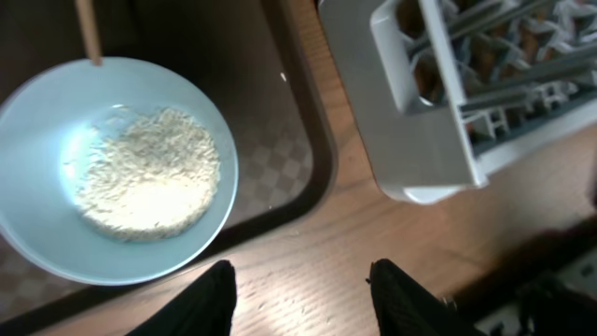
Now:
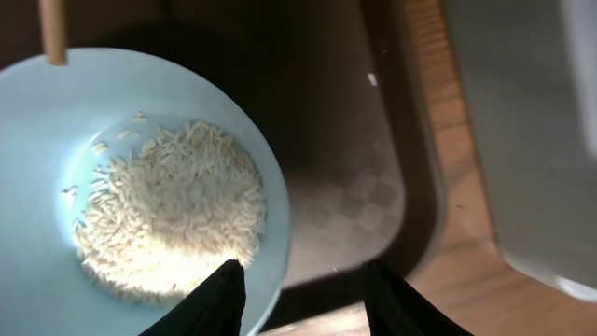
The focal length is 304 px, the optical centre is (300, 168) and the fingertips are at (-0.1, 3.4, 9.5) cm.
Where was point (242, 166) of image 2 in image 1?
[201, 137]
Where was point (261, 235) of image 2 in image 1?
[217, 181]
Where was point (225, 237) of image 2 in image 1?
[193, 182]
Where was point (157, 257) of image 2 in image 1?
[146, 198]
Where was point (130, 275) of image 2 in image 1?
[122, 219]
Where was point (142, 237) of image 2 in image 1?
[133, 186]
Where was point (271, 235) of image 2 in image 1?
[224, 180]
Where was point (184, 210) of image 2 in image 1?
[163, 165]
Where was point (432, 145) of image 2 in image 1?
[325, 119]
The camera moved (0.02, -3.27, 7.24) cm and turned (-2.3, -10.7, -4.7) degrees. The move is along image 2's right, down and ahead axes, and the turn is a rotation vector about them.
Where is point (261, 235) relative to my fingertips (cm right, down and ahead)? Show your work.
In image 1: (217, 181)
Lens distortion: small
Without the rotation = (217, 181) rotated by (2.3, 10.7, 4.7) degrees = (275, 164)
Disparity in y = 164 - 235 = -71 px
Pixels from centre = 164 - 168 = -4 px
Depth = (focal length * move down - pixels from centre * move ahead) / disparity = (304 * (-3.27) - (-4) * 7.24) / (-71) = (-994.08 - (-28.96)) / (-71) = -965.12 / (-71) = 13.6 cm
Right of the camera = (x - centre x) * depth / focal length = (261 - 300) * 13.6 / 304 = -1.7 cm
Down from the camera = (y - centre y) * depth / focal length = (235 - 168) * 13.6 / 304 = 3.0 cm
From the fingertips = (right, down, depth) - fingertips = (-1.7, 3.0, 13.6) - (-0.1, 3.4, 9.5) = (-1.6, -0.4, 4.1) cm
Between the fingers? no
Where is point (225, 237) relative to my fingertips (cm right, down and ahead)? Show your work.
In image 1: (193, 182)
Lens distortion: small
Without the rotation = (193, 182) rotated by (2.3, 10.7, 4.7) degrees = (253, 163)
Disparity in y = 163 - 237 = -74 px
Pixels from centre = 163 - 168 = -5 px
Depth = (focal length * move down - pixels from centre * move ahead) / disparity = (304 * (-3.27) - (-5) * 7.24) / (-74) = (-994.08 - (-36.2)) / (-74) = -957.88 / (-74) = 12.9 cm
Right of the camera = (x - centre x) * depth / focal length = (225 - 300) * 12.9 / 304 = -3.2 cm
Down from the camera = (y - centre y) * depth / focal length = (237 - 168) * 12.9 / 304 = 2.9 cm
From the fingertips = (right, down, depth) - fingertips = (-3.2, 2.9, 12.9) - (-0.1, 3.4, 9.5) = (-3.1, -0.5, 3.4) cm
Between the fingers? no
